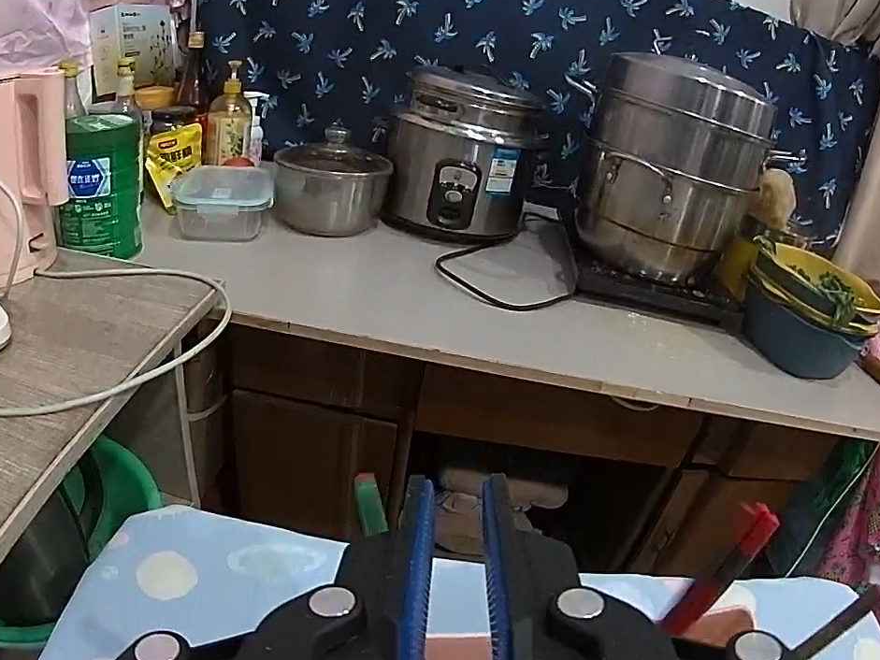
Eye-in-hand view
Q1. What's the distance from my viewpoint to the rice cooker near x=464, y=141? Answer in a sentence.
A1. From the lens, the rice cooker near x=464, y=141 is about 82.8cm away.

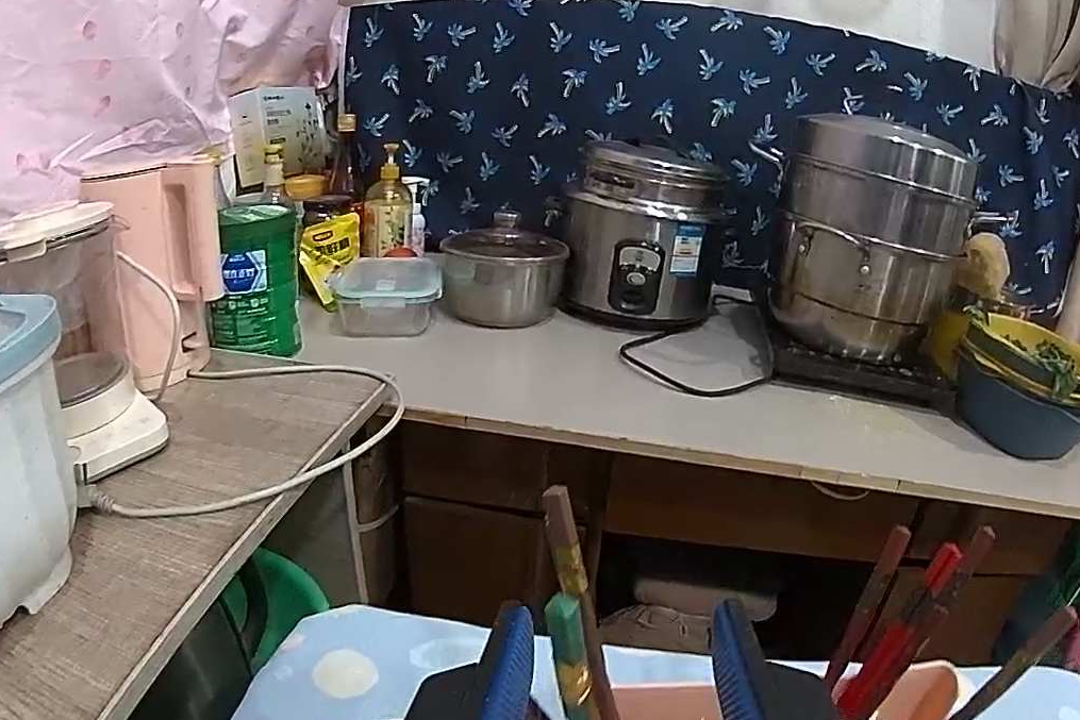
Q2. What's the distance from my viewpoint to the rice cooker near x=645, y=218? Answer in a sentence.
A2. From the lens, the rice cooker near x=645, y=218 is about 87.5cm away.

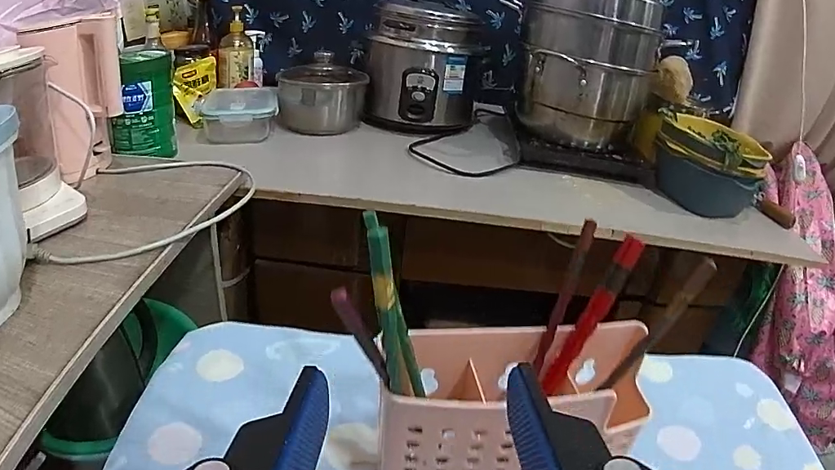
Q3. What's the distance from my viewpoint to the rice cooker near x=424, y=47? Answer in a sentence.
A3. From the lens, the rice cooker near x=424, y=47 is about 91.6cm away.

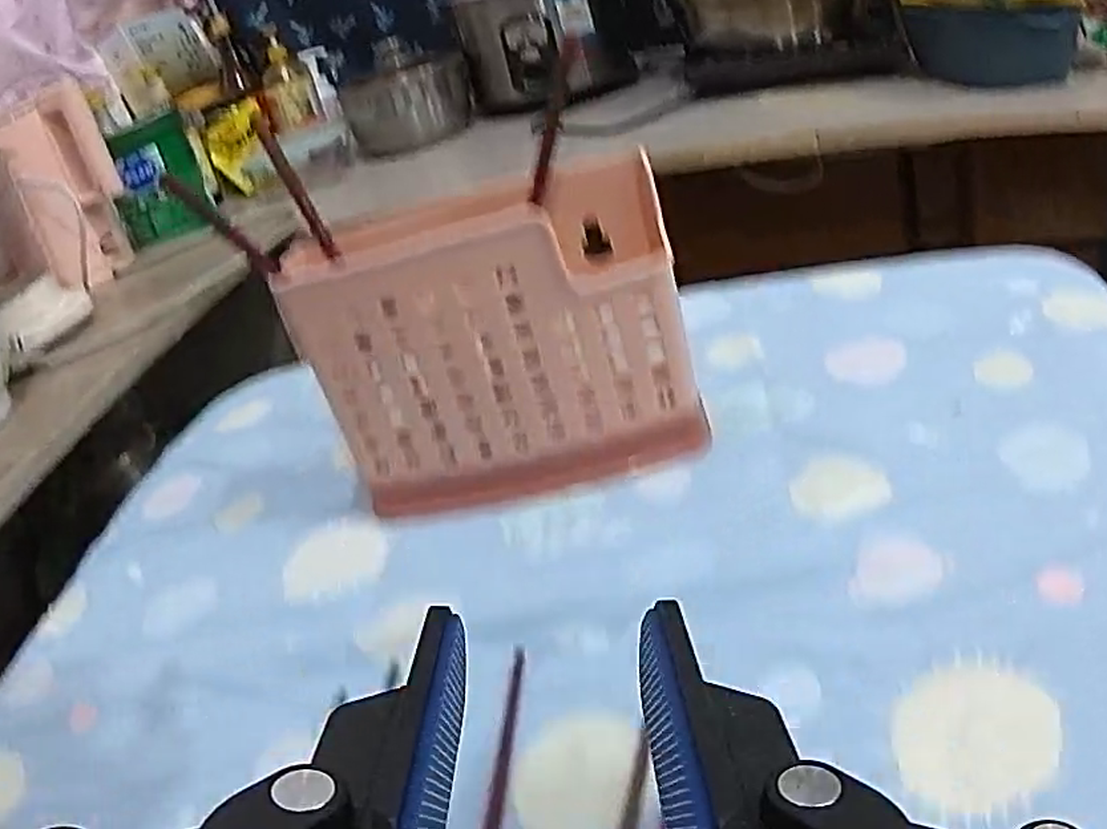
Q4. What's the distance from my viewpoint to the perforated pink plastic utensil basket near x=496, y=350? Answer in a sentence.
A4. From the lens, the perforated pink plastic utensil basket near x=496, y=350 is about 38.3cm away.

